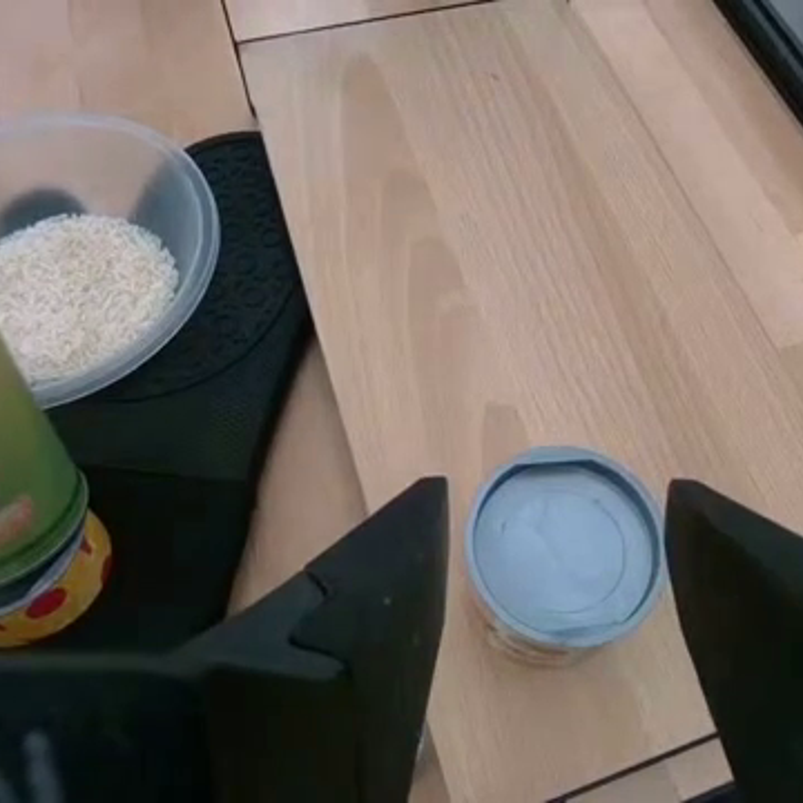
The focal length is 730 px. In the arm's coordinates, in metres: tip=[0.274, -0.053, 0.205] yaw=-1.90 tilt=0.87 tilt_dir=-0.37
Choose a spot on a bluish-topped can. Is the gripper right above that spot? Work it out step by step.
Bluish-topped can: pixel (558, 549)
Going straight down, the gripper lands at: (501, 686)
Gap right in the image ≈ 0.015 m
Gap up in the image ≈ 0.033 m
Image right, in the arm's axes = (cos(yaw), sin(yaw)) = (cos(-1.90), sin(-1.90)) = (-0.323, -0.946)
Image up, in the arm's axes = (-sin(yaw), cos(yaw)) = (0.946, -0.323)
Move = gap right · image right + gap up · image up = 0.015 · (-0.323, -0.946) + 0.033 · (0.946, -0.323) = (0.026, -0.025) m
Goal = tip + move = (0.274, -0.053) + (0.026, -0.025) = (0.300, -0.078) m
Distance to move = √(0.026² + (-0.025)²) = 0.036 m
Lined up (within 0.02 m)? 0.036 ≥ 0.02, so no
